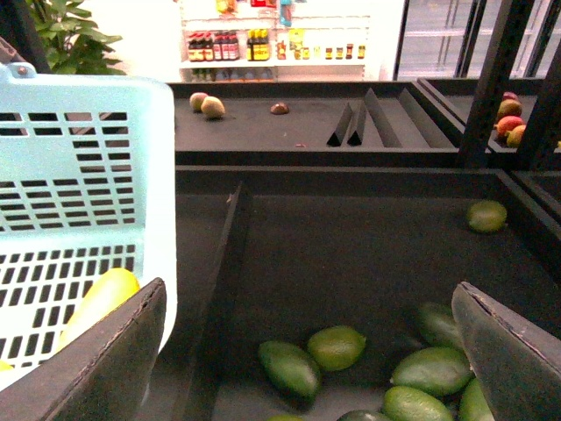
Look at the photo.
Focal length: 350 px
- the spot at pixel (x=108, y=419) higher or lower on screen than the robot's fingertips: Lower
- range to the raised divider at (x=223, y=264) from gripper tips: 440 mm
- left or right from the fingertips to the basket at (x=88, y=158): Left
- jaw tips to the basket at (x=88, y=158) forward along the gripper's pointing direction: 264 mm
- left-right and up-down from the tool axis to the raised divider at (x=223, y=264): Left by 97 mm / down by 260 mm
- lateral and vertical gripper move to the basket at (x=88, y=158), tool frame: Left by 209 mm / down by 60 mm
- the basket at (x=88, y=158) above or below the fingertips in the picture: Above
